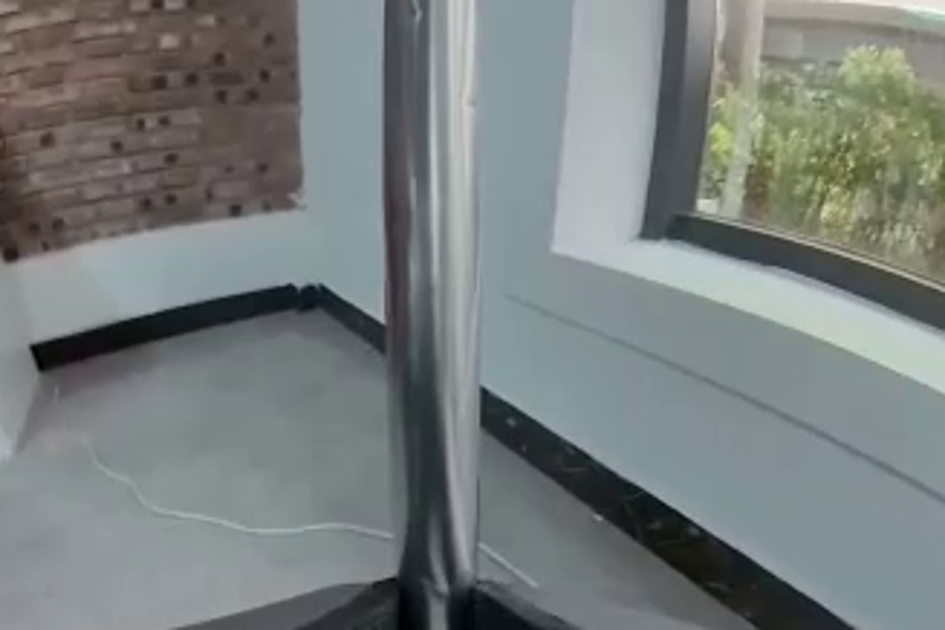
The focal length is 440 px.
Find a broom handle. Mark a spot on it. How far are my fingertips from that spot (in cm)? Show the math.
Where the fingertips would meet: at (413, 583), depth ≈ 10.7 cm
Broom handle: at (432, 270), depth ≈ 9.5 cm
Ahead = object depth - fingertip depth = 9.5 - 10.7 = -1.2 cm
Right of the fingertips ≈ 0.5 cm
Down from the fingertips ≈ -7.6 cm
Total distance = √(ahead² + right² + down²) = √((-1.2)² + 0.5² + (-7.6)²) = 7.7 cm
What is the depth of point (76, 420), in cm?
85.0
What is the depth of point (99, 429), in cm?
82.5
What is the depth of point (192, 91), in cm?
106.1
